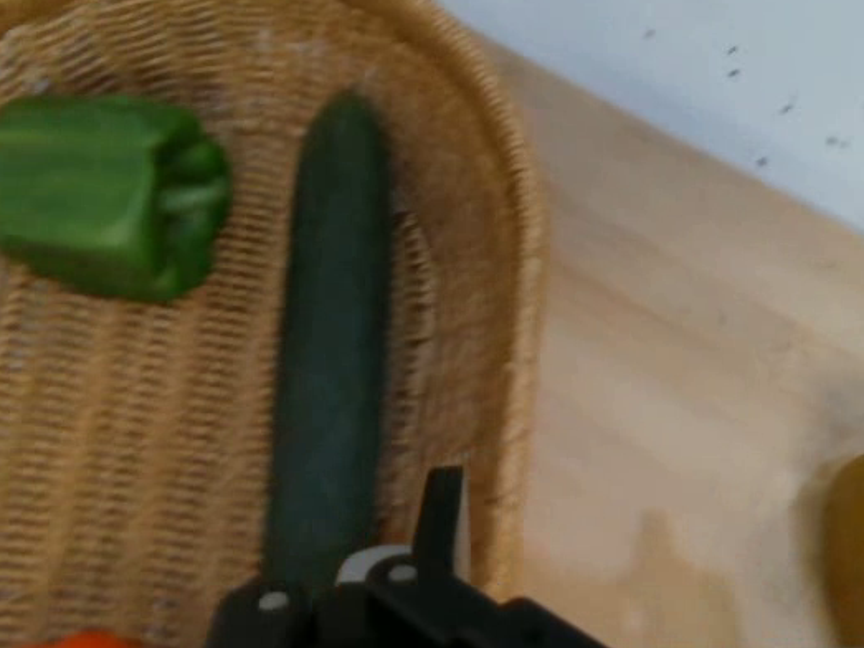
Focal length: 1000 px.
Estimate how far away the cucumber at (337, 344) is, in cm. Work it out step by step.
Physical size ≈ 3.7 cm
Edges: (279, 340), (388, 348)
Apparent size = √((388 - 279)² + (348 - 340)²) = 109 px
Depth = focal length × physical size / apparent size = 1000 × 3.7 / 109 = 33.9 cm
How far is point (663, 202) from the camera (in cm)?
40.1
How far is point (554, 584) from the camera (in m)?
0.355
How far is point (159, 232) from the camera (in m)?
0.351
